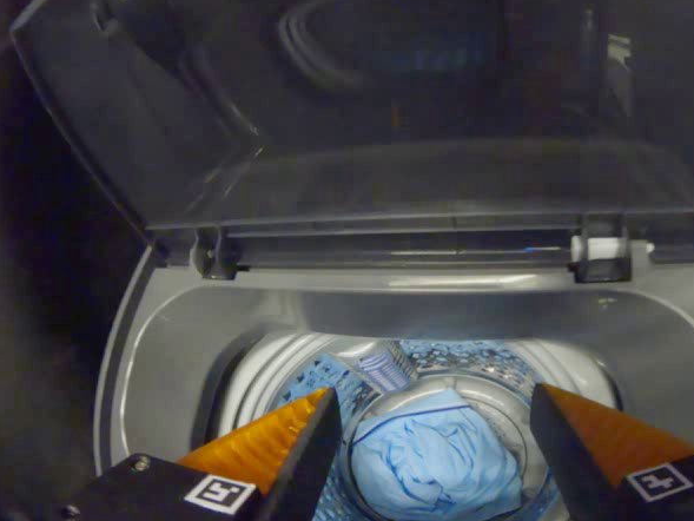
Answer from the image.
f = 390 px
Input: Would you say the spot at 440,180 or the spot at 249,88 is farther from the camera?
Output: The spot at 440,180
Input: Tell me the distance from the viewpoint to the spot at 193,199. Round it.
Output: 22 cm
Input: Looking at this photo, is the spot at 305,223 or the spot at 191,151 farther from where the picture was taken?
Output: The spot at 305,223
